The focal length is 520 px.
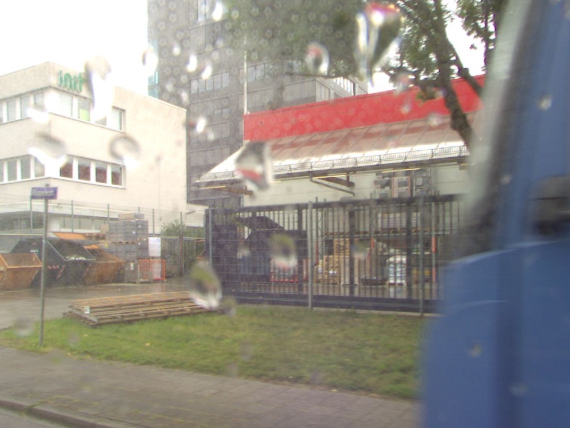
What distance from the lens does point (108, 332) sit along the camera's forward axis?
921cm

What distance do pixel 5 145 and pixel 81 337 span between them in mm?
27792

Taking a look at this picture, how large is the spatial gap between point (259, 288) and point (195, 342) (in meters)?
4.43

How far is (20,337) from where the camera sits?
9131 millimetres

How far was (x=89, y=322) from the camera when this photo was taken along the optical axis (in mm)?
9896

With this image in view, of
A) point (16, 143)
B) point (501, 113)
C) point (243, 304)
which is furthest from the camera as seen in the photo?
point (16, 143)

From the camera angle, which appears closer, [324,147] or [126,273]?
[126,273]

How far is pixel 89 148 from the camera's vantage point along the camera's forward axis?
32.5 metres

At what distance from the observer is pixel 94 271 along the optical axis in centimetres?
2364

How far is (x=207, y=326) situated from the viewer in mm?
10019

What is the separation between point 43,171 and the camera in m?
36.2

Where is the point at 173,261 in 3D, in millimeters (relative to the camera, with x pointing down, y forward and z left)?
(2997, 34115, 7442)

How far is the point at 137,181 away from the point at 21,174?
24.9 ft

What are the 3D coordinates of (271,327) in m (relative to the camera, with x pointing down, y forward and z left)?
(2.09, 9.83, 0.27)

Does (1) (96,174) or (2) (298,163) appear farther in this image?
(1) (96,174)

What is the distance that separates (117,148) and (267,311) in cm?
2624

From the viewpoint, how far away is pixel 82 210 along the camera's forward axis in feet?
103

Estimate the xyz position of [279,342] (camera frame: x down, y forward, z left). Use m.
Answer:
(2.06, 8.56, 0.11)

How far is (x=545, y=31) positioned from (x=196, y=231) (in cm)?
3623

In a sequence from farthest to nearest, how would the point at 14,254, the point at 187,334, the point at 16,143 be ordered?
1. the point at 16,143
2. the point at 14,254
3. the point at 187,334

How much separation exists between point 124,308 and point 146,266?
15.9m

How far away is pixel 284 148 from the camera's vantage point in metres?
27.0

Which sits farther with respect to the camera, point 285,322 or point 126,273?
point 126,273
